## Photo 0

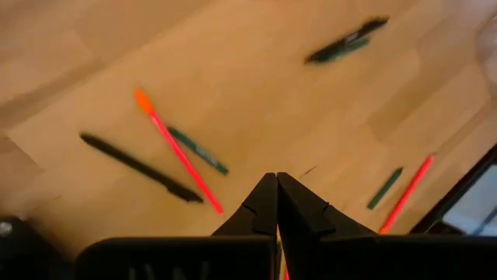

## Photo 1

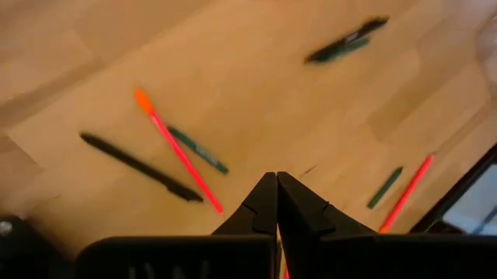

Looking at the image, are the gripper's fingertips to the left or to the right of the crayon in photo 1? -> left
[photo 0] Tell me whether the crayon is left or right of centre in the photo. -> right
